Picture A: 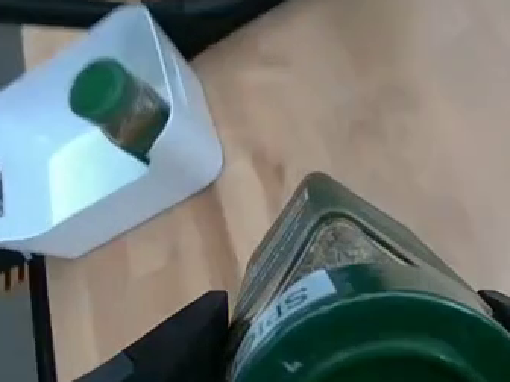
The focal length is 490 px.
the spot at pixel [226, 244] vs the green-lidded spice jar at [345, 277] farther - The spot at pixel [226, 244].
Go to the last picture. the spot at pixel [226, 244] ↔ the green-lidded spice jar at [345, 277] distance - 12 inches.
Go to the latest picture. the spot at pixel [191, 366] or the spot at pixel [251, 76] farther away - The spot at pixel [251, 76].
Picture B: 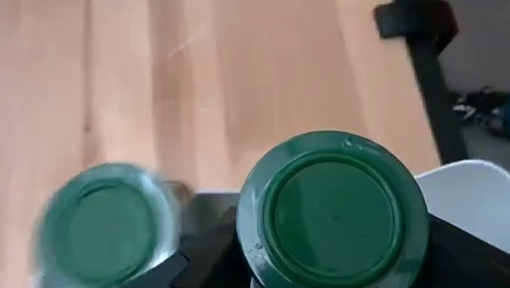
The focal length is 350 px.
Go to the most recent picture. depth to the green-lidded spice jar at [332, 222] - 3 inches.
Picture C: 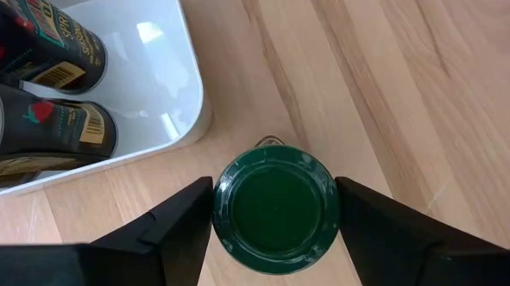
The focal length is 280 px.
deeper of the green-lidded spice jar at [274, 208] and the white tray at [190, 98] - The white tray.
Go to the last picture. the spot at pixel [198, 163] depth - 8 inches.
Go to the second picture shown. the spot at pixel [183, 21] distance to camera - 11 inches.
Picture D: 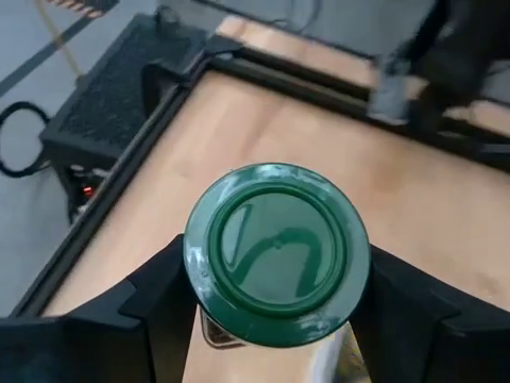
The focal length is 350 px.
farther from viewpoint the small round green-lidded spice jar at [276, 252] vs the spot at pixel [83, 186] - The spot at pixel [83, 186].
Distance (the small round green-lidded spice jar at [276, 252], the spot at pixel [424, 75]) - 21 inches.
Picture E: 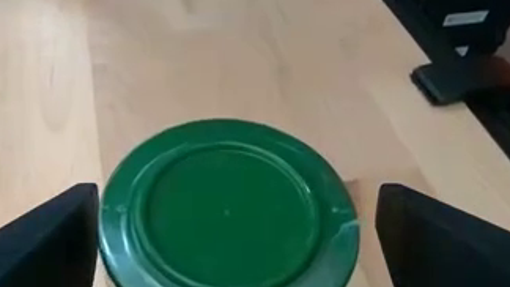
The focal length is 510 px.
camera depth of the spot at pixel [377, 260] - 8 inches.
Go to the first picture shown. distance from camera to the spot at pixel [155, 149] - 14 inches.
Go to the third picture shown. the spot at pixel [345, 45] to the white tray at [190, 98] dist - 5 inches.
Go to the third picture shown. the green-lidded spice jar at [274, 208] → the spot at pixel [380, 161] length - 5 inches.
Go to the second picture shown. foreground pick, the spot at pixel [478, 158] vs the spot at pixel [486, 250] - The spot at pixel [486, 250].
